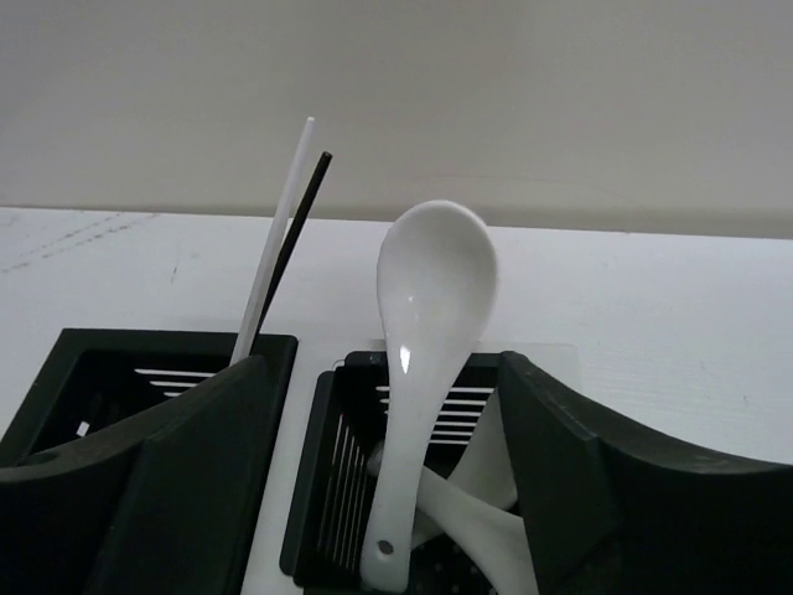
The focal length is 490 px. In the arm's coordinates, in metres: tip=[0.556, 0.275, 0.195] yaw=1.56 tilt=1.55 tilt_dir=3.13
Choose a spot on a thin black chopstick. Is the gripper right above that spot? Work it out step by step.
Thin black chopstick: at (324, 164)
Spot straight below the gripper: (387, 386)
Gap right in the picture ≈ -0.014 m
Gap up in the picture ≈ 0.053 m
Picture right, in the arm's axes = (cos(yaw), sin(yaw)) = (cos(1.56), sin(1.56)) = (0.011, 1.000)
Picture up, in the arm's axes = (-sin(yaw), cos(yaw)) = (-1.000, 0.011)
Move = gap right * picture right + gap up * picture up = -0.014 * (0.011, 1.000) + 0.053 * (-1.000, 0.011) = (-0.053, -0.013) m
New position = tip + move = (0.556, 0.275) + (-0.053, -0.013) = (0.503, 0.262) m
Length of the move = sqrt((-0.053)^2 + (-0.013)^2) = 0.055 m
Lined up (within 0.02 m)? 0.055 >= 0.02, so no
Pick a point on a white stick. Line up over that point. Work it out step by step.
White stick: at (249, 329)
Spot straight below the gripper: (387, 386)
Gap right in the picture ≈ -0.049 m
Gap up in the picture ≈ 0.024 m
Picture right, in the arm's axes = (cos(yaw), sin(yaw)) = (cos(1.56), sin(1.56)) = (0.011, 1.000)
Picture up, in the arm's axes = (-sin(yaw), cos(yaw)) = (-1.000, 0.011)
Move = gap right * picture right + gap up * picture up = -0.049 * (0.011, 1.000) + 0.024 * (-1.000, 0.011) = (-0.025, -0.049) m
New position = tip + move = (0.556, 0.275) + (-0.025, -0.049) = (0.531, 0.226) m
Length of the move = sqrt((-0.025)^2 + (-0.049)^2) = 0.055 m
Lined up to begin with (within 0.02 m)? 0.055 >= 0.02, so no
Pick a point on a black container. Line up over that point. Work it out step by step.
Black container: at (335, 489)
Spot straight below the gripper: (387, 386)
Gap right in the picture ≈ -0.024 m
Gap up in the picture ≈ -0.021 m
Picture right, in the arm's axes = (cos(yaw), sin(yaw)) = (cos(1.56), sin(1.56)) = (0.011, 1.000)
Picture up, in the arm's axes = (-sin(yaw), cos(yaw)) = (-1.000, 0.011)
Move = gap right * picture right + gap up * picture up = -0.024 * (0.011, 1.000) + (-0.021) * (-1.000, 0.011) = (0.021, -0.024) m
New position = tip + move = (0.556, 0.275) + (0.021, -0.024) = (0.577, 0.251) m
Length of the move = sqrt(0.021^2 + (-0.024)^2) = 0.032 m
Lined up to begin with (within 0.02 m)? 0.032 >= 0.02, so no
